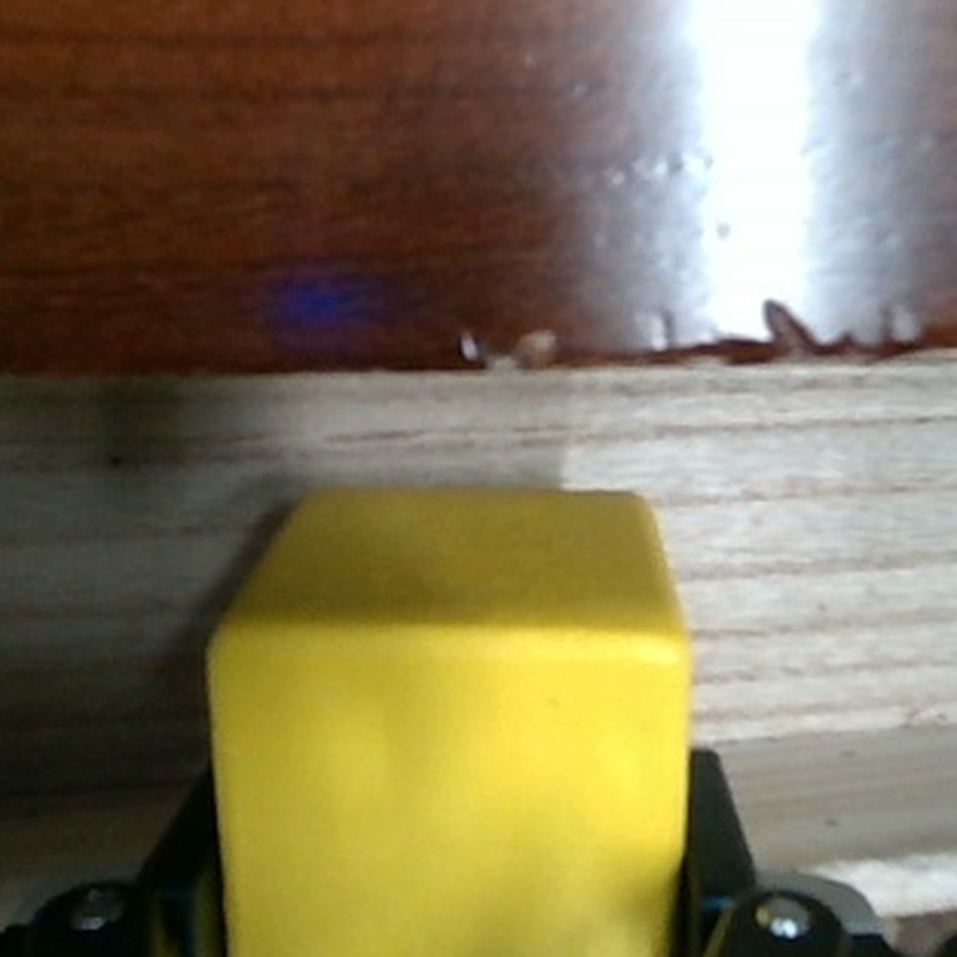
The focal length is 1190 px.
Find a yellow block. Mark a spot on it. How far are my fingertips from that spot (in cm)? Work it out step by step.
Where the fingertips would meet: pixel (477, 814), depth: about 16.4 cm
Yellow block: pixel (447, 671), depth: about 11.9 cm
Forward = object depth - fingertip depth = 11.9 - 16.4 = -4.5 cm
Right of the fingertips: about 0.0 cm
Down from the fingertips: about -3.1 cm
Straight-line distance = sqrt(forward^2 + right^2 + down^2) = sqrt((-4.5)^2 + 0.0^2 + (-3.1)^2) = 5.5 cm
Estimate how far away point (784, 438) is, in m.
0.194
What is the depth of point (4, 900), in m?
0.163
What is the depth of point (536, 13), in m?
0.095
